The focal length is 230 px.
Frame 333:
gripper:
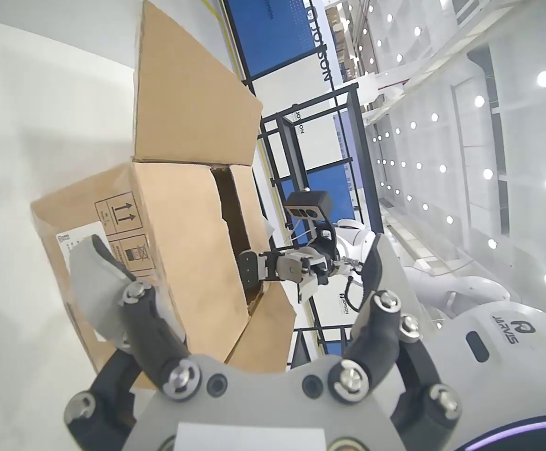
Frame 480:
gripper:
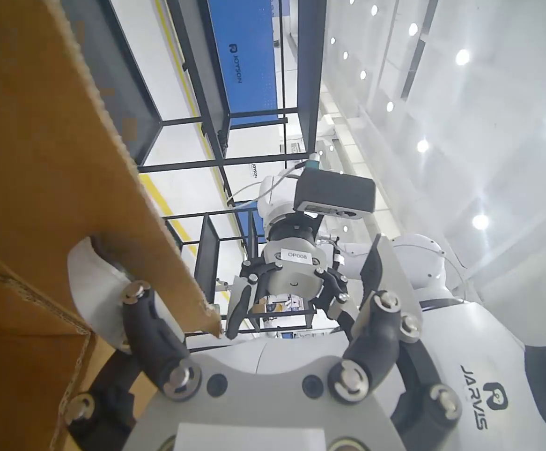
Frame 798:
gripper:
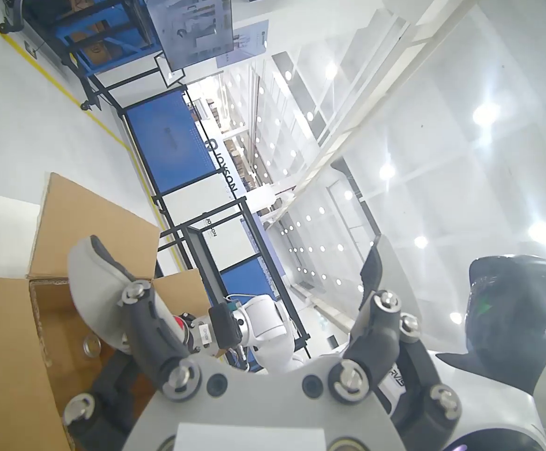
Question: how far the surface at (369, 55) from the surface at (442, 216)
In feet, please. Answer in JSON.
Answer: {"estimate_ft": 11.1}

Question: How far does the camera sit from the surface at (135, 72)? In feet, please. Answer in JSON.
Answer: {"estimate_ft": 9.1}

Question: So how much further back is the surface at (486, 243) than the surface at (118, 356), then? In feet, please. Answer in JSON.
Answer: {"estimate_ft": 12.6}

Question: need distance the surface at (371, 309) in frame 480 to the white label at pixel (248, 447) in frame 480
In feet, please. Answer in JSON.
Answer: {"estimate_ft": 0.2}

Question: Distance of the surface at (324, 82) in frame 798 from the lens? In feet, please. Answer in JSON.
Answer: {"estimate_ft": 15.6}

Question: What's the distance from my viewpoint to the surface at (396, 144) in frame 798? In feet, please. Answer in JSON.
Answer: {"estimate_ft": 15.1}

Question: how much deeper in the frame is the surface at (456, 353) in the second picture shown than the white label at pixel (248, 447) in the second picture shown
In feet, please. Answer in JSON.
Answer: {"estimate_ft": 0.8}

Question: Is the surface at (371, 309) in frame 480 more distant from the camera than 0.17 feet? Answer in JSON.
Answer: {"estimate": true}

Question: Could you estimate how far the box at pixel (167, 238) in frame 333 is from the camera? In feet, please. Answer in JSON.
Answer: {"estimate_ft": 0.7}

